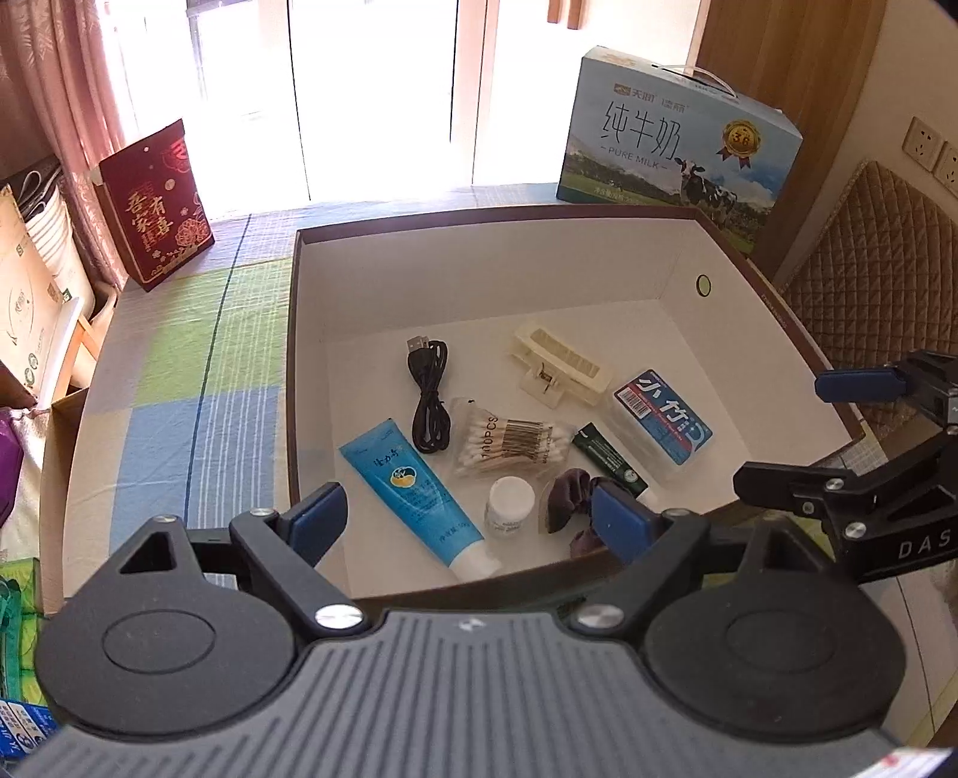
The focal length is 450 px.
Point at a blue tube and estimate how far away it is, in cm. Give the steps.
Position in the image: (414, 488)
Endpoints: (403, 524), (446, 489)
Apparent size = √((446 - 403)² + (524 - 489)²) = 55 px
Real size ≈ 3.6 cm
Depth = focal length × real size / apparent size = 450 × 3.6 / 55 = 29.5 cm
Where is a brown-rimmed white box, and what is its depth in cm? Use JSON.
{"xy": [291, 371], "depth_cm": 21.6}
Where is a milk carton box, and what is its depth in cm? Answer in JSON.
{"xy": [677, 150], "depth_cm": 42.7}
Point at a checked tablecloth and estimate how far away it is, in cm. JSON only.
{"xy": [180, 383], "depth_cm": 33.3}
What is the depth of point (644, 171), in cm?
46.5
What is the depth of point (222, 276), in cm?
41.7
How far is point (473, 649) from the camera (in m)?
0.054
